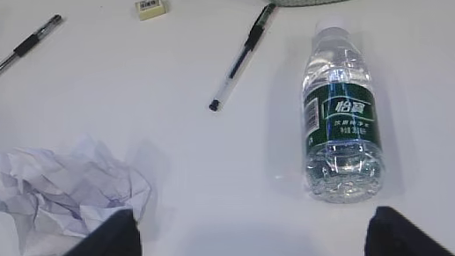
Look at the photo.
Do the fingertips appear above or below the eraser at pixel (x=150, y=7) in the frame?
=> Below.
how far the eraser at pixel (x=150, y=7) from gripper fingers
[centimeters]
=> 43.7 centimeters.
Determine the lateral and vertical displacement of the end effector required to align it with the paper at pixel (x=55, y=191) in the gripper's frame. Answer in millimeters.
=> 143 millimeters to the left / 103 millimeters down.
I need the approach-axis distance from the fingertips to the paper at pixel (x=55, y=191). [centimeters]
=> 18.1 centimeters.
